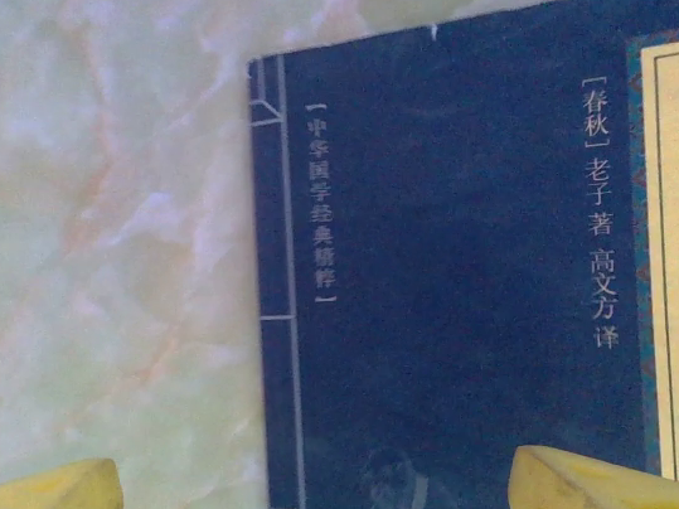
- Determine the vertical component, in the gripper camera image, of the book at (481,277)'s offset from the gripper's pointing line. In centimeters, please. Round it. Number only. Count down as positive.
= -3
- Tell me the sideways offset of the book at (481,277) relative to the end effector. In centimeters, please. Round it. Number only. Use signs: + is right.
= +4
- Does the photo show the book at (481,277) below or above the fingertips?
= above
